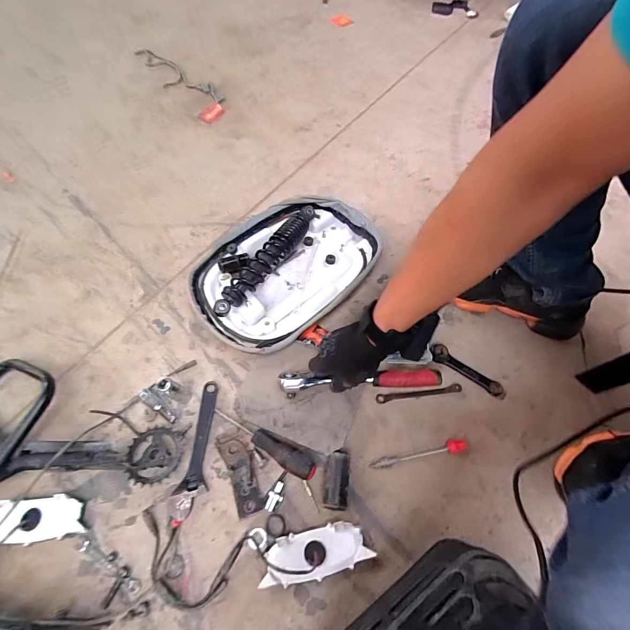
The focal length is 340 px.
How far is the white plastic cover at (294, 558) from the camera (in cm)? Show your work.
Edge pixels: (257, 586), (376, 554)
Physical size across the view ~ 16.5 cm
Apparent size = sqrt((376 - 257)**2 + (586 - 554)**2) = 123 px
Depth = focal length * physical size / apparent size = 340 * 16.5 / 123 = 45.6 cm
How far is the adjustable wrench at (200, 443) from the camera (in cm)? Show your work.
Edge pixels: (218, 386), (176, 521)
Physical size across the view ~ 22.1 cm
Apparent size = sqrt((218 - 176)**2 + (521 - 386)**2) = 141 px
Depth = focal length * physical size / apparent size = 340 * 22.1 / 141 = 53.3 cm
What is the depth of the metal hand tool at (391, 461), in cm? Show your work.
Edge pixels: (370, 463), (468, 445)
Physical size across the view ~ 15.0 cm
Apparent size = sqrt((468 - 370)**2 + (463 - 445)**2) = 100 px
Depth = focal length * physical size / apparent size = 340 * 15.0 / 100 = 51.0 cm
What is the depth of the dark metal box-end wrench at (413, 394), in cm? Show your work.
Edge pixels: (375, 399), (461, 387)
Physical size across the view ~ 14.3 cm
Apparent size = sqrt((461 - 375)**2 + (399 - 387)**2) = 87 px
Depth = focal length * physical size / apparent size = 340 * 14.3 / 87 = 55.9 cm
